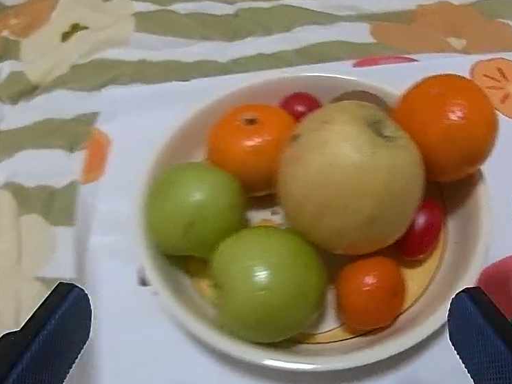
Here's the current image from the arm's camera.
the yellow apple @ (350, 178) span across ... 0.068 m
farthest of the cream bowl @ (470, 219) and the small mandarin @ (369, 301) ... The cream bowl
depth at the flowered striped quilt @ (136, 19) ... 0.722 m
the yellow apple @ (350, 178) z-depth ... 0.172 m
